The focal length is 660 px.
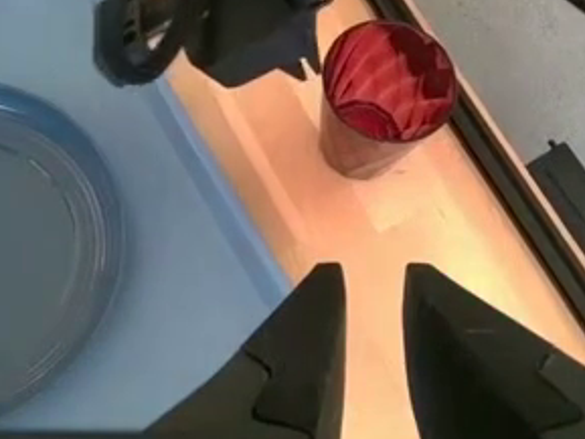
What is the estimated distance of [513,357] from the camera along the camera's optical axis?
0.07 meters

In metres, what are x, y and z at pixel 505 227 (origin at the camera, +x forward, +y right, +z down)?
(0.537, 0.175, 0.006)

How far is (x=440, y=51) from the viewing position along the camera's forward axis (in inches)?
17.46

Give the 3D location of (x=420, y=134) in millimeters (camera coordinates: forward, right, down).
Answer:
(450, 88, -59)

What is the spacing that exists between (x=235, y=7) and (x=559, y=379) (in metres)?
0.24

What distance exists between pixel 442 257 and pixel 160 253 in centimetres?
22.2

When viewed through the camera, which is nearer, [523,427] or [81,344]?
[523,427]

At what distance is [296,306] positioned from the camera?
9.2 cm

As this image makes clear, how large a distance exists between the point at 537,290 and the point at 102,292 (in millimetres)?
339

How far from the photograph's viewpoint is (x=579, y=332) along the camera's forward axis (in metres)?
0.52

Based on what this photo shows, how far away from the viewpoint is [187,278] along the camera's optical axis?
504 mm

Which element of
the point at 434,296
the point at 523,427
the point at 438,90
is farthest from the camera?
the point at 438,90

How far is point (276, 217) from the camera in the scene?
1.715 feet

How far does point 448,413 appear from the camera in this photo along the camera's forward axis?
0.08 metres

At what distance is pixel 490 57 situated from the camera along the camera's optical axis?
1505 millimetres

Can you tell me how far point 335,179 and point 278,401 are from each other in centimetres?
47.1

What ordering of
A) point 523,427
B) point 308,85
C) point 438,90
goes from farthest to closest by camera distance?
1. point 308,85
2. point 438,90
3. point 523,427

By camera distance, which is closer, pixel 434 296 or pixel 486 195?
pixel 434 296

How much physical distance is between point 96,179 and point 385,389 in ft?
0.90

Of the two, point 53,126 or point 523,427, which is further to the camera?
point 53,126

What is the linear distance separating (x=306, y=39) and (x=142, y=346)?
0.28 m

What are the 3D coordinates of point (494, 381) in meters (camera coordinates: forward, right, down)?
(0.068, 0.021, 0.017)

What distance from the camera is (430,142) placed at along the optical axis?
1.805 feet
